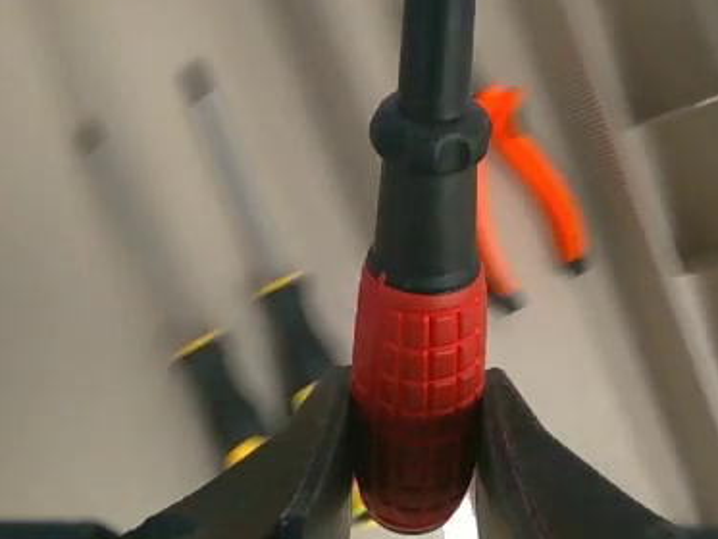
- larger camera distance pixel (147,289) or pixel (586,251): pixel (586,251)
- larger camera distance pixel (563,89) or pixel (418,272): pixel (563,89)
- larger camera distance pixel (638,51) or pixel (297,243): pixel (638,51)
- pixel (83,372) distance to camera: 23.8 cm
